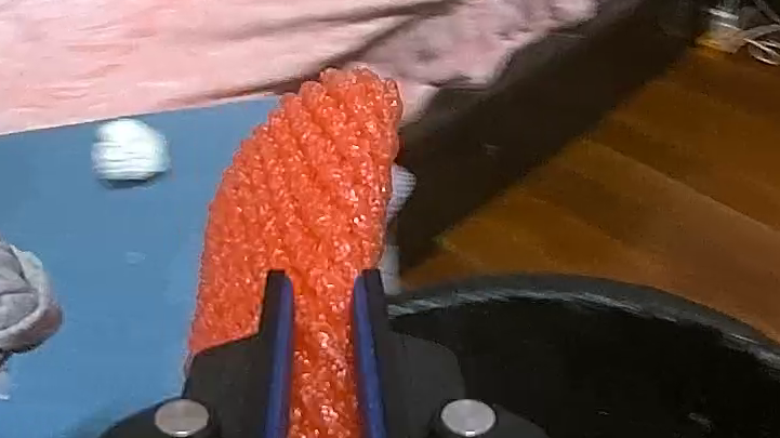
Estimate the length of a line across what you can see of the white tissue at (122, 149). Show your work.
True size ≈ 6.2 cm
Edge pixels: (92, 149), (168, 149)
Apparent size = 168 − 92 = 76 px
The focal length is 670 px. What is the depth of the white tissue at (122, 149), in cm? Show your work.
Depth = focal length × true size ÷ apparent size = 670 × 6.2 ÷ 76 = 54.7 cm
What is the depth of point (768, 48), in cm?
136.0
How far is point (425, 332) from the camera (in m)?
0.34
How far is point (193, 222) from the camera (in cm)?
46.2
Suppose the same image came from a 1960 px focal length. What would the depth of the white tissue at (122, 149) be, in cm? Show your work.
Depth = focal length × true size ÷ apparent size = 1960 × 6.2 ÷ 76 = 159.9 cm
